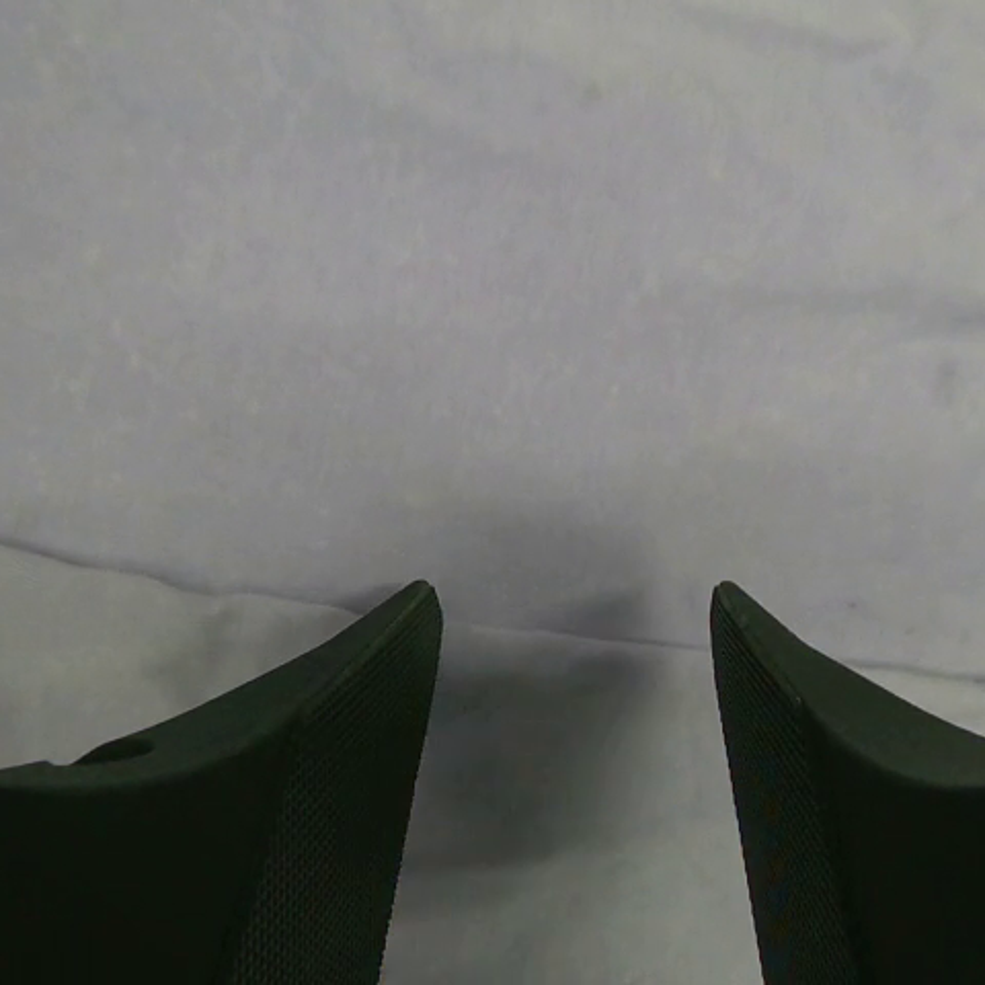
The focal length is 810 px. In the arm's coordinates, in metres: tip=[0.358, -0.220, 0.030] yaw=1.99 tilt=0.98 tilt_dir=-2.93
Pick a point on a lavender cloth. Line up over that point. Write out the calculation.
Lavender cloth: pixel (600, 370)
Spot straight below the gripper: (553, 600)
Gap right in the picture ≈ 0.010 m
Gap up in the picture ≈ 0.047 m
Picture right, in the arm's axes = (cos(yaw), sin(yaw)) = (cos(1.99), sin(1.99)) = (-0.407, 0.913)
Picture up, in the arm's axes = (-sin(yaw), cos(yaw)) = (-0.913, -0.407)
Move = gap right × picture right + gap up × picture up = 0.010 × (-0.407, 0.913) + 0.047 × (-0.913, -0.407) = (-0.047, -0.010) m
New position = tip + move = (0.358, -0.220) + (-0.047, -0.010) = (0.311, -0.230) m
Distance to move = √((-0.047)² + (-0.010)²) = 0.048 m
Lined up to begin with (within 0.02 m)? 0.048 ≥ 0.02, so no
